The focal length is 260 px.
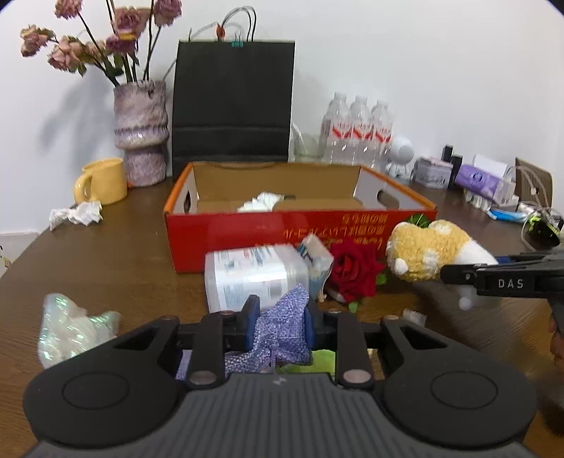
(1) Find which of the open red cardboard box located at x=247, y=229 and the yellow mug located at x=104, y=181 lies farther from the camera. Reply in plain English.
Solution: The yellow mug, by depth.
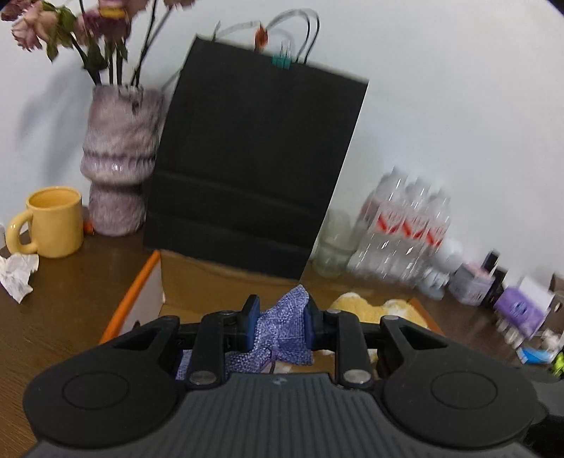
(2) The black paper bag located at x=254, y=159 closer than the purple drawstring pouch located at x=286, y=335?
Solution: no
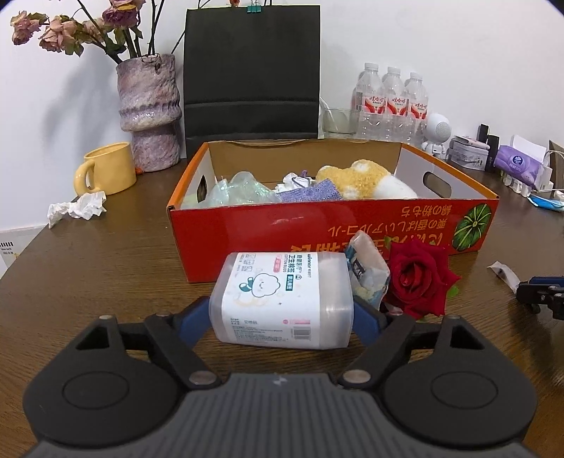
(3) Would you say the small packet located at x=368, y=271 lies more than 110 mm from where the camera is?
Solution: yes
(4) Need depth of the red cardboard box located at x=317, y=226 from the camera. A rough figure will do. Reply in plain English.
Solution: Approximately 199 mm.
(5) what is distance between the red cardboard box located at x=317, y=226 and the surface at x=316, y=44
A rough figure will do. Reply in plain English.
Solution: They're about 400 mm apart.
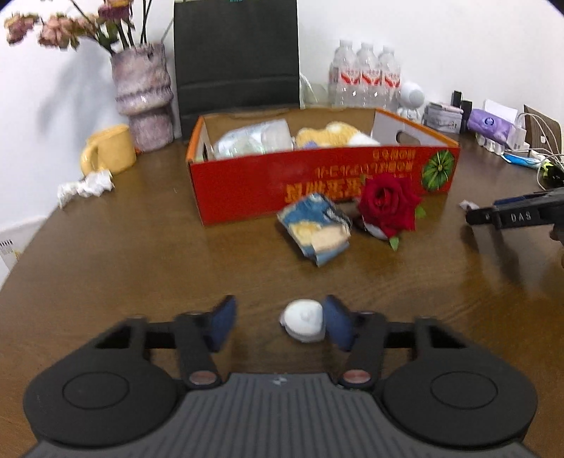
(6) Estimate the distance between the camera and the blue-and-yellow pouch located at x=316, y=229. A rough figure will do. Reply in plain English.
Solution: Around 224 mm.
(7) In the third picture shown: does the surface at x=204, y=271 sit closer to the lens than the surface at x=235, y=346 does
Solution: no
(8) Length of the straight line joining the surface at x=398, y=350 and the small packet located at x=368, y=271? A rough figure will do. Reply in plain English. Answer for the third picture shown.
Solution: About 75 mm, straight-line.
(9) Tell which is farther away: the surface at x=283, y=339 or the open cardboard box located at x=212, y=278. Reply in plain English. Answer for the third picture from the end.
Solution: I think the open cardboard box located at x=212, y=278.
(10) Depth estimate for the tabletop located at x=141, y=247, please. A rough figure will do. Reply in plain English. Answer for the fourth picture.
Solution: Somewhere near 246 mm.
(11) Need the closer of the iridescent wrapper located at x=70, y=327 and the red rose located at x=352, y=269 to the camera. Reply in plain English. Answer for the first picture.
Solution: The iridescent wrapper is nearer.
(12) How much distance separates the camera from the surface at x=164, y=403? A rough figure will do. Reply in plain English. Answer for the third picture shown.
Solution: Around 46 mm.
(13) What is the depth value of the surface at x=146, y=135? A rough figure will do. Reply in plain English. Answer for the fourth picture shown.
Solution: Looks like 495 mm.
